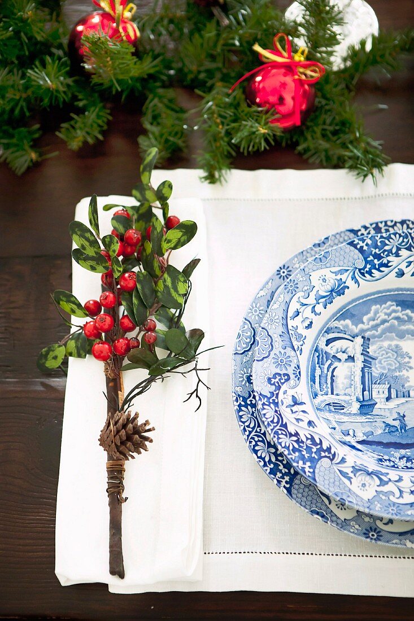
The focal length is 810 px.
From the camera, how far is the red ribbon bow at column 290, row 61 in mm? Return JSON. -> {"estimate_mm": 734}
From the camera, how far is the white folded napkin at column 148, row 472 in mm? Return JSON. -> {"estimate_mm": 646}
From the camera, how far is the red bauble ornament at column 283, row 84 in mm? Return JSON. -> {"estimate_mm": 735}
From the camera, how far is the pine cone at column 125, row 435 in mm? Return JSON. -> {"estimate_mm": 626}
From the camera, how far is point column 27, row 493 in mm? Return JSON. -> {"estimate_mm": 664}
